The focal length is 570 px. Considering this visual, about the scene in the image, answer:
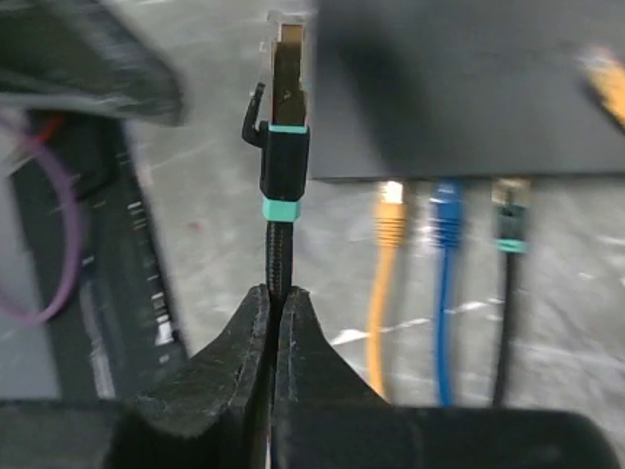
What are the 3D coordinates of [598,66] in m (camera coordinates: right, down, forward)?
(0.107, -0.063, 0.216)

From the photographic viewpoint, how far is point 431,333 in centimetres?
29.4

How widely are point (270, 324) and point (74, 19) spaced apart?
73 millimetres

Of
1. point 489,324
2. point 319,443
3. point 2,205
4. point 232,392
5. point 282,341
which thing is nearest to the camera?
point 319,443

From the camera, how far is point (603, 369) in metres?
0.256

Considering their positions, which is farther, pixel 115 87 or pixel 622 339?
pixel 622 339

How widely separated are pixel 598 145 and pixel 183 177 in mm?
245

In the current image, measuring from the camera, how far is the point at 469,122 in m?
0.260

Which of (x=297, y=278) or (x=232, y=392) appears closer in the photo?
(x=232, y=392)

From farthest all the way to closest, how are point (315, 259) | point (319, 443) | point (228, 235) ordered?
1. point (228, 235)
2. point (315, 259)
3. point (319, 443)

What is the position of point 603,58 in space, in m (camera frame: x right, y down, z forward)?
(0.109, -0.066, 0.215)

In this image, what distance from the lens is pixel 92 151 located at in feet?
1.332

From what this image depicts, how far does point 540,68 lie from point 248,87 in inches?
6.79

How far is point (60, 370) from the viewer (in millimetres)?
425

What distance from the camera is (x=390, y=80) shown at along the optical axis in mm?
278

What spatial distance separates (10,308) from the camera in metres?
0.453

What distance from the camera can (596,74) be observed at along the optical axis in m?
0.217

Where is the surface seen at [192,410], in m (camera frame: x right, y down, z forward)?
(-0.015, 0.022, 0.073)

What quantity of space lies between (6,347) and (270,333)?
42.9cm

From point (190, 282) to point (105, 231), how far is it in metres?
0.084

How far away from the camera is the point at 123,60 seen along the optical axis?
0.118 meters

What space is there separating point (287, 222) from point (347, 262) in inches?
7.35

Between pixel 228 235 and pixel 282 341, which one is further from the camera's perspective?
pixel 228 235
